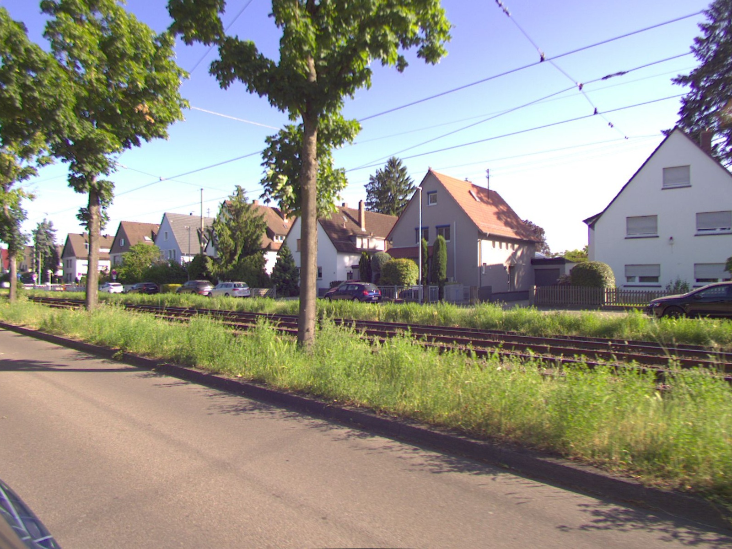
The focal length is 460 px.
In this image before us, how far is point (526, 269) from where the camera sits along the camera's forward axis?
39.2 m

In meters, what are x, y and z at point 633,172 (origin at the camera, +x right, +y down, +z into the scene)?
(15.54, -5.72, 26.37)

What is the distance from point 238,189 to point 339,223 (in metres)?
11.0

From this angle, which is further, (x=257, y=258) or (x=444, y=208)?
(x=257, y=258)

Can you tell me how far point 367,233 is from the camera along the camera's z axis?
48991 mm

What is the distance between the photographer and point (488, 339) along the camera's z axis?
12414mm

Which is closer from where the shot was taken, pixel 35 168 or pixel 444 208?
pixel 35 168

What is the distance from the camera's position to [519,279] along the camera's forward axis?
125ft

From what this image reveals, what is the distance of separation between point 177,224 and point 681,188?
6066 centimetres

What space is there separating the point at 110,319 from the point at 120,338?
3.34 metres

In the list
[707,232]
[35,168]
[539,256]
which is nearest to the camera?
[35,168]

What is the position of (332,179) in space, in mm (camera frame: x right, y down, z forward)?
(-578, -1596, 7876)

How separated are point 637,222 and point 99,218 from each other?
27.1 metres

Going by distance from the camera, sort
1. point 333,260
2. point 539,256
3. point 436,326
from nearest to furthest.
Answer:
point 436,326 → point 333,260 → point 539,256

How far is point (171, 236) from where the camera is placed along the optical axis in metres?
64.7

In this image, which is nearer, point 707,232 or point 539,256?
point 707,232

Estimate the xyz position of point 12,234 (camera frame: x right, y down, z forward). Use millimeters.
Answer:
(-15794, -1738, 20475)

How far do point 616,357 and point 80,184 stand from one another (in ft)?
49.2

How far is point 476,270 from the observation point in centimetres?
3289

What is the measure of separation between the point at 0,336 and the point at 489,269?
2882cm

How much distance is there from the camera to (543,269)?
130 feet

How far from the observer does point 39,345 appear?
11176 mm

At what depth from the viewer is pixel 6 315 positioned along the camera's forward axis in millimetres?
17337
